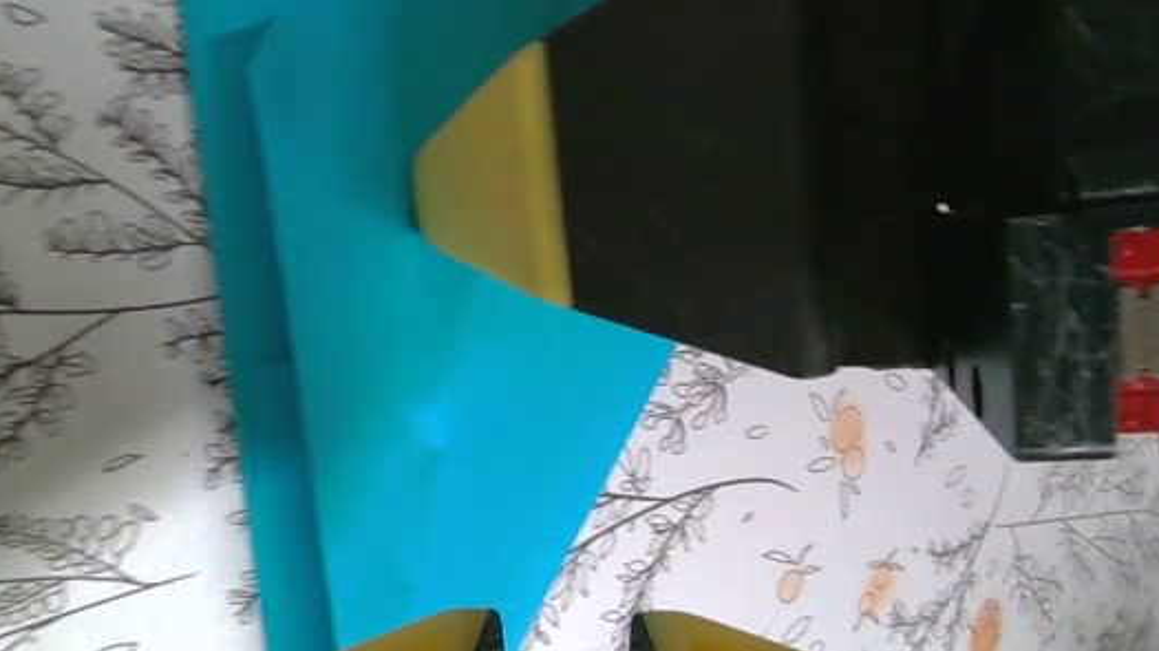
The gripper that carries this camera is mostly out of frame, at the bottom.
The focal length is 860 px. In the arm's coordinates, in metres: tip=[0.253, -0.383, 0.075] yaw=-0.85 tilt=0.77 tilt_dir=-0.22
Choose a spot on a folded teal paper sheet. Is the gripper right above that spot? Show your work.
Folded teal paper sheet: pixel (416, 400)
Spot straight below the gripper: (344, 540)
Offset right in the picture ≈ 0.013 m
Offset up in the picture ≈ 0.021 m
Picture right, in the arm's axes = (cos(yaw), sin(yaw)) = (cos(-0.85), sin(-0.85)) = (0.660, -0.751)
Picture up, in the arm's axes = (-sin(yaw), cos(yaw)) = (0.751, 0.660)
Move = offset right × picture right + offset up × picture up = 0.013 × (0.660, -0.751) + 0.021 × (0.751, 0.660) = (0.024, 0.004) m
Target = tip + move = (0.253, -0.383) + (0.024, 0.004) = (0.277, -0.379) m
Length of the move = √(0.024² + 0.004²) = 0.024 m
Lined up (within 0.02 m)? 0.024 ≥ 0.02, so no
